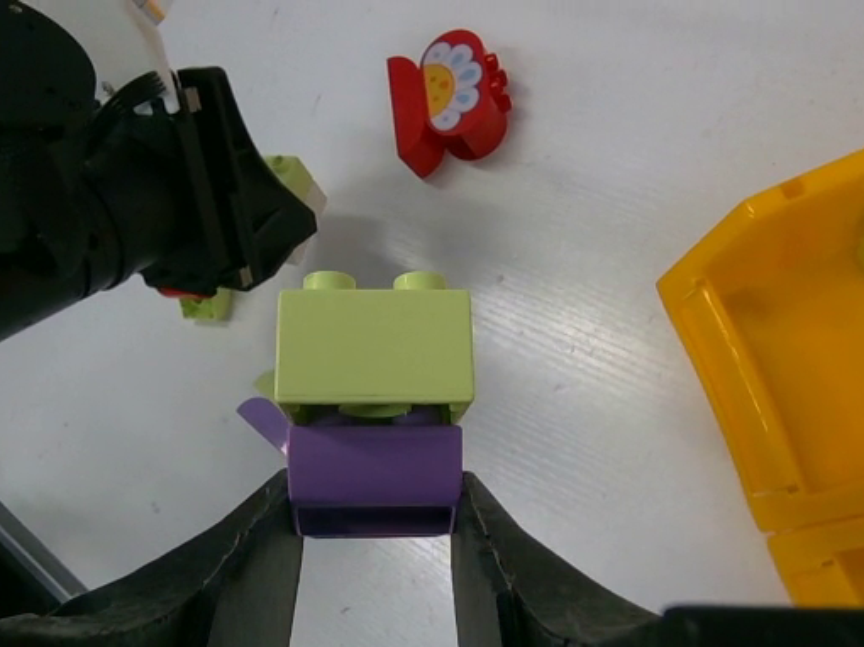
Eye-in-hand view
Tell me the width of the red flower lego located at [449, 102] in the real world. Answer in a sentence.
Edge to edge, the red flower lego located at [449, 102] spans 0.063 m.
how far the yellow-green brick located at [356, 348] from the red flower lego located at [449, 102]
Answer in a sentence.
The real-world distance between the yellow-green brick located at [356, 348] and the red flower lego located at [449, 102] is approximately 0.297 m.
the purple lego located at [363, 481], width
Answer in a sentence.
The breadth of the purple lego located at [363, 481] is about 0.031 m.
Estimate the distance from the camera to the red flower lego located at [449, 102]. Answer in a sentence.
The distance from the camera to the red flower lego located at [449, 102] comes out to 0.359 m.
